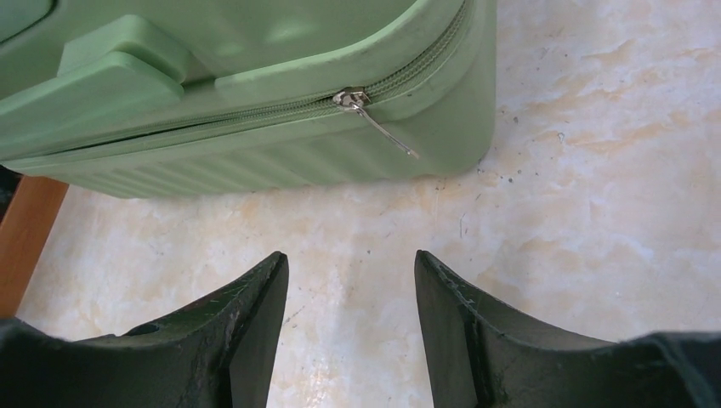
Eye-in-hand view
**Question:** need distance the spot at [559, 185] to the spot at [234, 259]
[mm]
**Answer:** 256 mm.

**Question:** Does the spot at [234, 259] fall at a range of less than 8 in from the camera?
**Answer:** No.

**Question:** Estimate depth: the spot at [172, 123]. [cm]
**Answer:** 18.3 cm.

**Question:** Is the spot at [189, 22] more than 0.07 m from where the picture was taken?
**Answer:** Yes.

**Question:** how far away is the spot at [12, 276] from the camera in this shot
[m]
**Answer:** 0.453 m.

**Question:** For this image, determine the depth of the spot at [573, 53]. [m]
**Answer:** 0.237 m.

